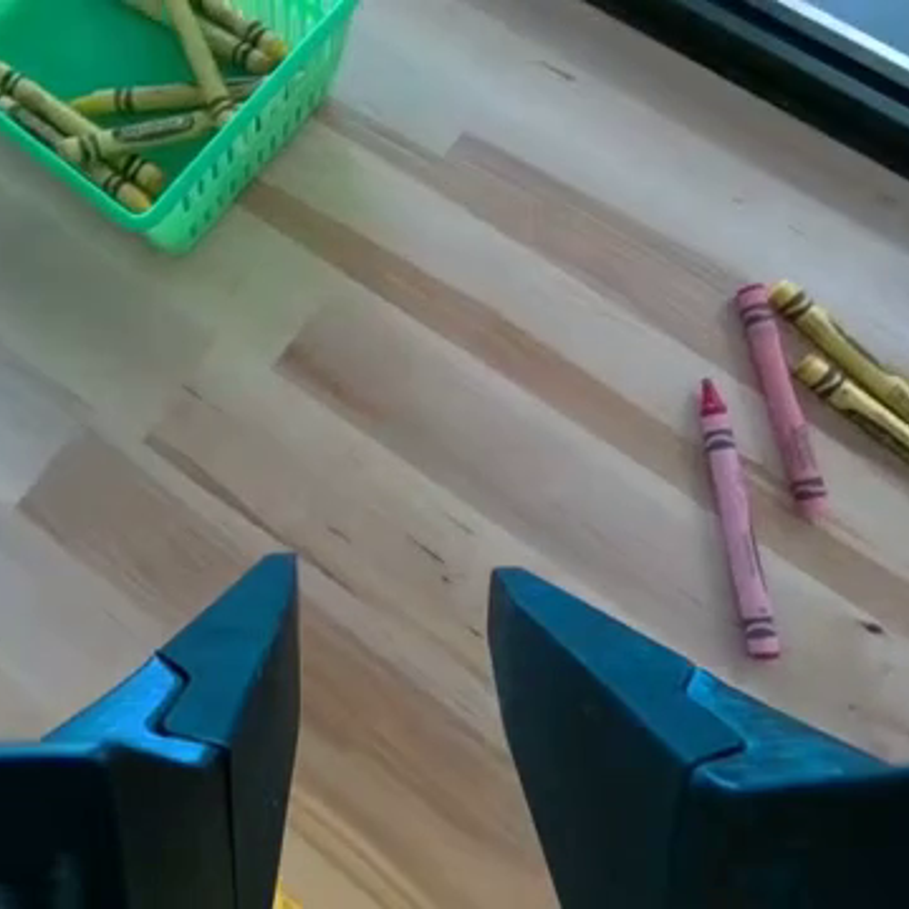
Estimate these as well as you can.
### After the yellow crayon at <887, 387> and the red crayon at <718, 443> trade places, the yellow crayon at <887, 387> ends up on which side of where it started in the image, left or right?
left

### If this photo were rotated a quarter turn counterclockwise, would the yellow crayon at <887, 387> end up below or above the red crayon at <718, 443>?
above

